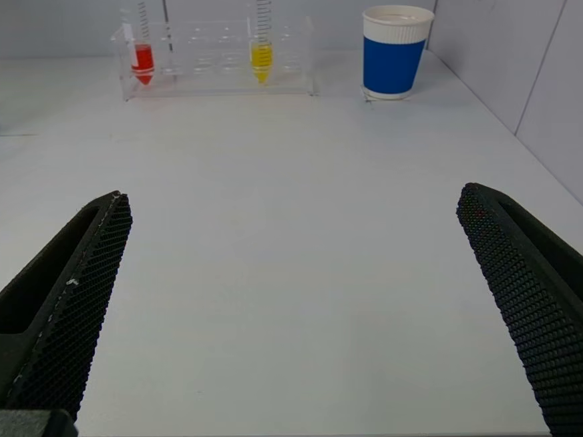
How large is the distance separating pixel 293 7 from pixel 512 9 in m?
0.30

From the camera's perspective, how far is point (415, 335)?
0.834 ft

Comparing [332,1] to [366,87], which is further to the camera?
[332,1]

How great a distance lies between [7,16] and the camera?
24.27 inches

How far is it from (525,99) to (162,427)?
0.42 meters

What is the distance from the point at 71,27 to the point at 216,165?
1.402 ft

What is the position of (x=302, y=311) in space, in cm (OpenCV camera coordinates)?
(0.6, 5.7, 26.6)

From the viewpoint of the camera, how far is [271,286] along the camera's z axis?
282 millimetres

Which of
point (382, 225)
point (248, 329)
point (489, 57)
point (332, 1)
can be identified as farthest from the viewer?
point (332, 1)

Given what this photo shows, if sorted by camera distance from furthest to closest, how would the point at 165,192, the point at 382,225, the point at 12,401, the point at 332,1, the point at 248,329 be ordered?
the point at 332,1 → the point at 165,192 → the point at 382,225 → the point at 248,329 → the point at 12,401

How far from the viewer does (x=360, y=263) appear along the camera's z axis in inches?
11.84

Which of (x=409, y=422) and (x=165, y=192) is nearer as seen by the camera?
(x=409, y=422)

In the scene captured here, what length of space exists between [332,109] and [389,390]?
13.61 inches

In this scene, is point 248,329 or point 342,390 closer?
point 342,390

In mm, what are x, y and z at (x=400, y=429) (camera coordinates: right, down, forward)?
(52, 101, 211)

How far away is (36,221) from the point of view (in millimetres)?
330

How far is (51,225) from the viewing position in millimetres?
327

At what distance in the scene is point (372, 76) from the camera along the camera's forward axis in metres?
0.51

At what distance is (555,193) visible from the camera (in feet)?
1.21

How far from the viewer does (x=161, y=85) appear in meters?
0.53

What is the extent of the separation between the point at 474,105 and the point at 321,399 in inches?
16.13

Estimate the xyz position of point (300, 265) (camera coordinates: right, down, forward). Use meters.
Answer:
(0.005, 0.032, 0.297)

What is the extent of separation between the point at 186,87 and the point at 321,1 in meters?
0.25
